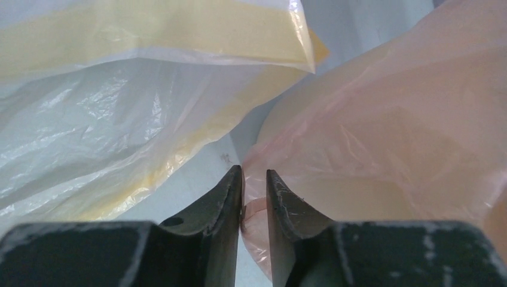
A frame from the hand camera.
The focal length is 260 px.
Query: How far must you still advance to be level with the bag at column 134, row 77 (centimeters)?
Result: 11.1 centimeters
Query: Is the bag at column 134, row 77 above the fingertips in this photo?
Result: Yes
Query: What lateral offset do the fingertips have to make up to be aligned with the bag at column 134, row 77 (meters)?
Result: Left by 0.105 meters
